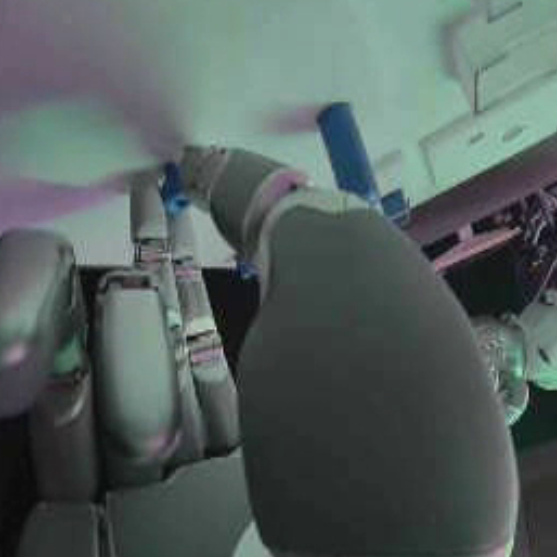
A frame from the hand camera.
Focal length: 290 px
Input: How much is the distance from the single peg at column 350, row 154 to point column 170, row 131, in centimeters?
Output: Roughly 7.4 centimeters
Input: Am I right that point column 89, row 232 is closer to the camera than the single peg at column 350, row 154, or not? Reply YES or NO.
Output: NO
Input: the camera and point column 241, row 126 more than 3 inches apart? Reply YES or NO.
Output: YES
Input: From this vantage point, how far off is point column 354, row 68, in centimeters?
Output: Roughly 11.3 centimeters
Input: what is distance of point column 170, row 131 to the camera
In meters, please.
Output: Roughly 0.111 meters
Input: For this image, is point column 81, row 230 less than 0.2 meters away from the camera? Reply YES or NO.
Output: YES
